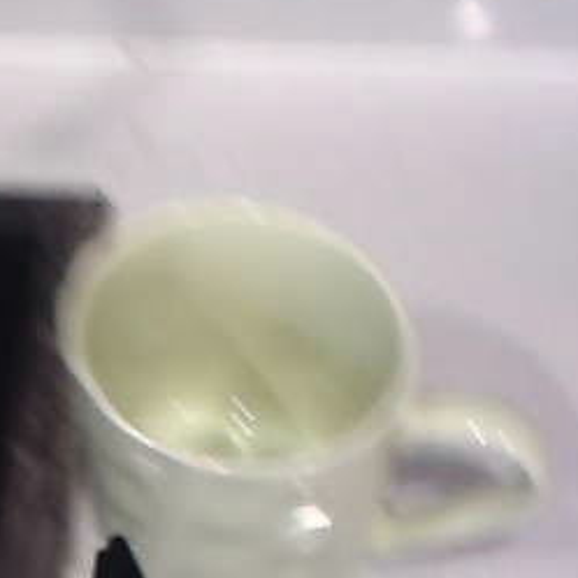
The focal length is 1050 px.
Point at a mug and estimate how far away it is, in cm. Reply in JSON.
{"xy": [240, 353], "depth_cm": 32.8}
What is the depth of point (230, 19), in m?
0.52
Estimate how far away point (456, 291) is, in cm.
40.8
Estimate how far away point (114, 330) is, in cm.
29.8
